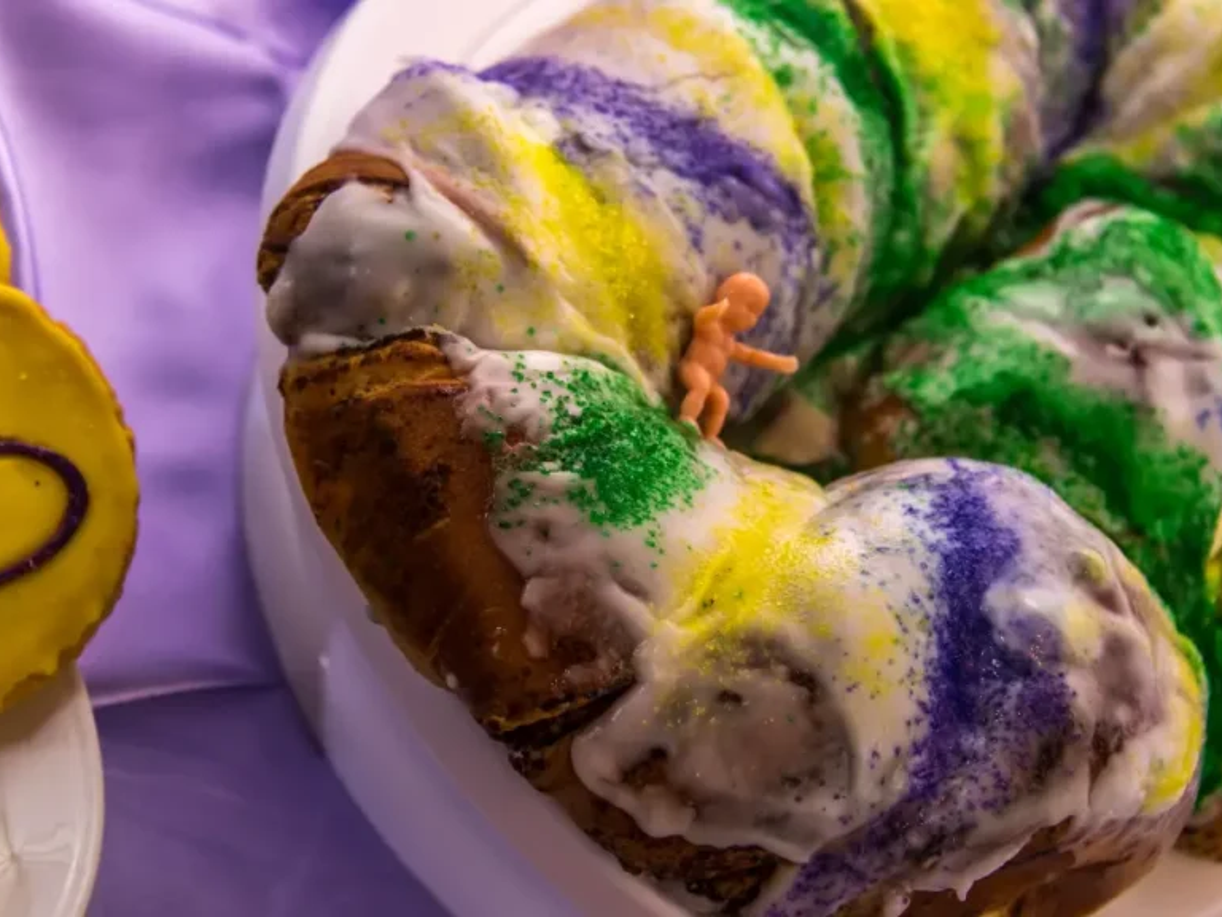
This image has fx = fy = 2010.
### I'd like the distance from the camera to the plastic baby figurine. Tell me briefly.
324 millimeters.

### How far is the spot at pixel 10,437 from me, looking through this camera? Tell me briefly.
Looks like 336 millimeters.

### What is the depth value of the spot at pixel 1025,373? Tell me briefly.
Depth: 353 millimeters.

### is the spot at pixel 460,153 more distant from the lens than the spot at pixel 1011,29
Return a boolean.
false

